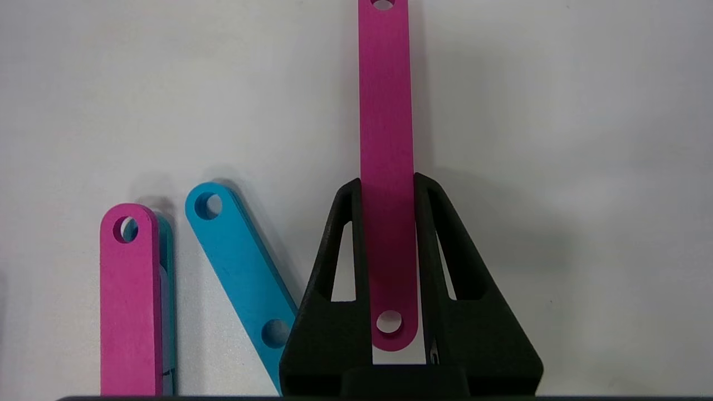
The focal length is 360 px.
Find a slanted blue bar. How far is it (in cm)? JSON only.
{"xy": [240, 262], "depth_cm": 12.6}
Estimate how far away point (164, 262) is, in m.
0.132
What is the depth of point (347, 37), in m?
0.138
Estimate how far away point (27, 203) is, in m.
0.142
